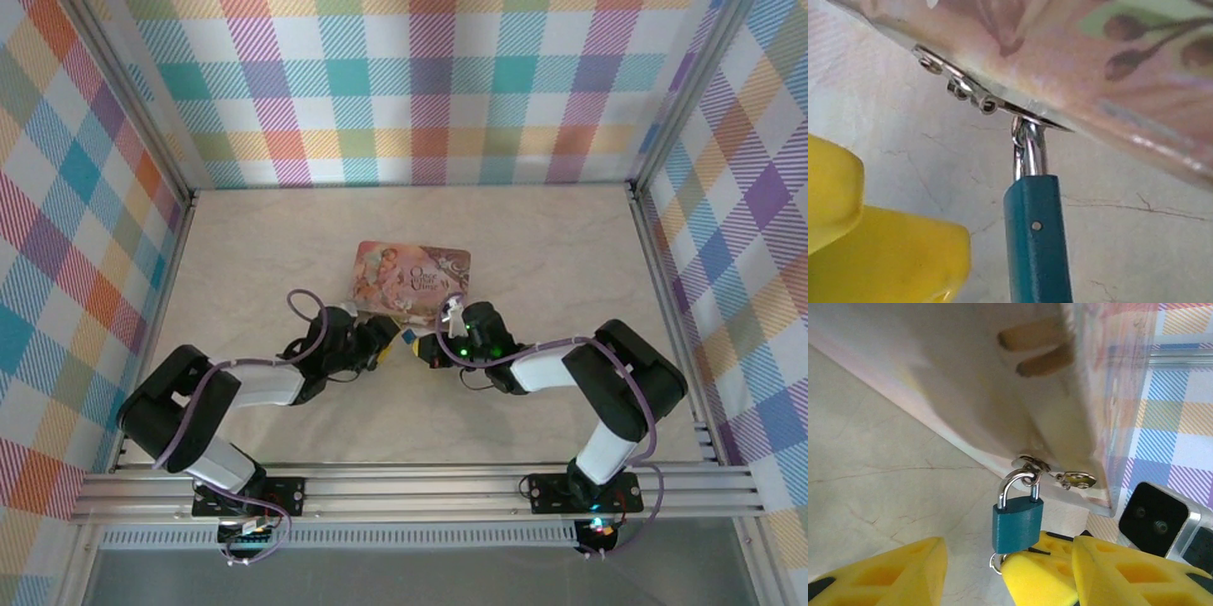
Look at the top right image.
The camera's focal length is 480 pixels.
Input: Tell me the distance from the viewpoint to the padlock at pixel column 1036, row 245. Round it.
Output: about 3 inches
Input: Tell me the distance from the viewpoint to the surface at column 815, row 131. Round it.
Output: about 16 inches
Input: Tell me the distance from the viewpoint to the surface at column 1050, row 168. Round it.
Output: about 7 inches
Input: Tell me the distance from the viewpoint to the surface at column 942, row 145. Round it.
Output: about 10 inches
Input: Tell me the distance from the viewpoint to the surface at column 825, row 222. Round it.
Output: about 3 inches
